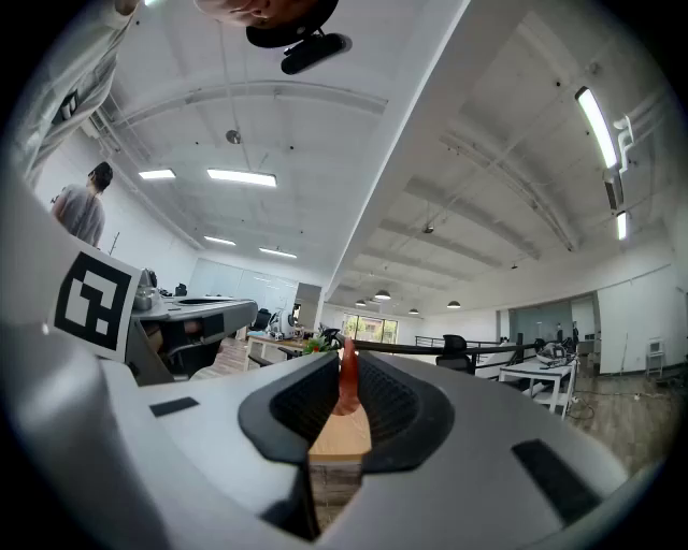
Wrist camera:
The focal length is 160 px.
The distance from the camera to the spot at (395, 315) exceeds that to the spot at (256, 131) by 5.02m.
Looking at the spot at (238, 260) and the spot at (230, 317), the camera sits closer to the spot at (230, 317).
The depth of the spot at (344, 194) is 3.23m.
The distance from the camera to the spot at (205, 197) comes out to 3.64m.
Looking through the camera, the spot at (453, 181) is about 2.30m away.
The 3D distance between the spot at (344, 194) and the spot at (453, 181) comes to 2.10m.
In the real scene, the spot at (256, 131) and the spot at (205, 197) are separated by 3.11m, point to point.
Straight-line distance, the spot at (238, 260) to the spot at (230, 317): 6.74m.
